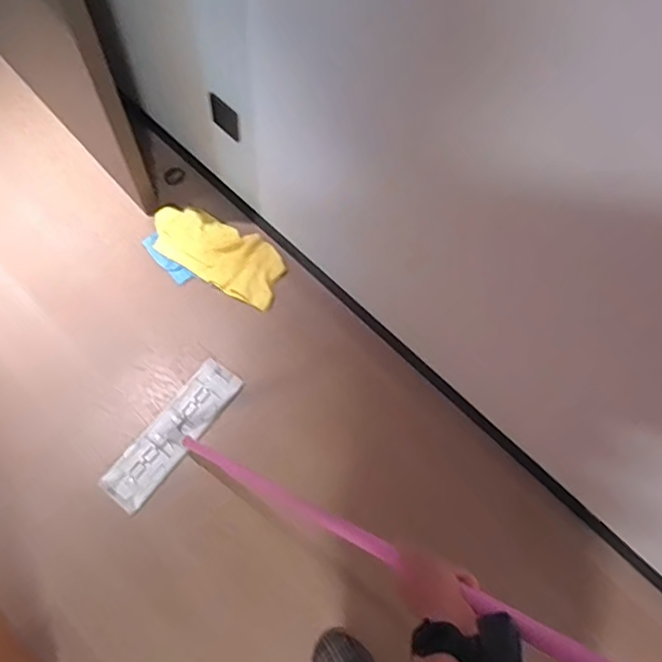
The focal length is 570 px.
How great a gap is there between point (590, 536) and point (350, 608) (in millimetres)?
576

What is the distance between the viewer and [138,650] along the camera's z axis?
1.19m

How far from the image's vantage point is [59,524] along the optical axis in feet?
4.11

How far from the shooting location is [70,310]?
1.48 meters

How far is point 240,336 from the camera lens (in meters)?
1.48

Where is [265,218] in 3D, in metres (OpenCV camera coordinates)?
(-0.179, -0.305, 1.534)

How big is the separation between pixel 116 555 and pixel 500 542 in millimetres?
865

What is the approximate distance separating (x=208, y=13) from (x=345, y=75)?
1.054 feet

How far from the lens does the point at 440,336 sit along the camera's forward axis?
1.29 m

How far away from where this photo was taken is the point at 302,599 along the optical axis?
1248 mm

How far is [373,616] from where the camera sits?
1215 millimetres

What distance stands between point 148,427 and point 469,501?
78.2cm

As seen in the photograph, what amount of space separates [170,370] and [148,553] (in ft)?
1.39

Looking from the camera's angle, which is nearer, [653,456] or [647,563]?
[653,456]

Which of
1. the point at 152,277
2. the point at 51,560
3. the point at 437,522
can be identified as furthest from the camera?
the point at 152,277

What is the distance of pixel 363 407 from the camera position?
57.35 inches

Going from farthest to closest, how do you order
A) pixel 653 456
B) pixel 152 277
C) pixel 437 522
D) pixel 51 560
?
pixel 152 277
pixel 437 522
pixel 51 560
pixel 653 456

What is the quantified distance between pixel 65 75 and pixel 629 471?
1.78 meters

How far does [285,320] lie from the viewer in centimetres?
150.1

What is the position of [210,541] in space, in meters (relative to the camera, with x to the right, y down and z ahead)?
(-0.272, 0.474, 1.280)

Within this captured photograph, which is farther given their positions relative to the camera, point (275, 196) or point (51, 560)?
point (275, 196)

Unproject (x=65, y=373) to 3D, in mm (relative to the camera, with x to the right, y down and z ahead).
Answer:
(-661, 105, 1403)

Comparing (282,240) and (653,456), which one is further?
(282,240)
